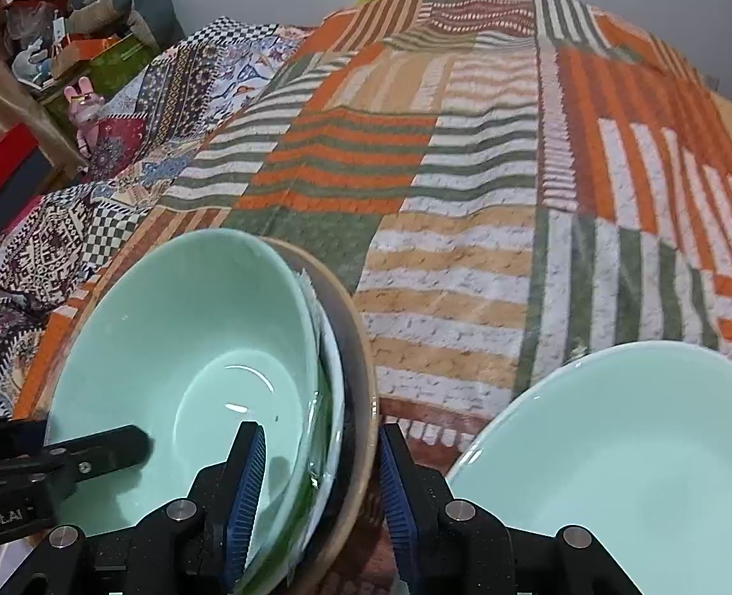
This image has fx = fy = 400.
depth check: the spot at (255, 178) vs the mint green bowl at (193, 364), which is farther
The spot at (255, 178).

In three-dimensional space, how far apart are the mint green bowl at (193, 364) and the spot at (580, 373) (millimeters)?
159 mm.

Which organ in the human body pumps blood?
The heart

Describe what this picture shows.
A black robot gripper is at a stack of dishes standing on edge, with another dish to the right, on a patchwork striped cloth.

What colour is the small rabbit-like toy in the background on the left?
Pink

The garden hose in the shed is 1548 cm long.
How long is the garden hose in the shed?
The garden hose is 1548 cm long.

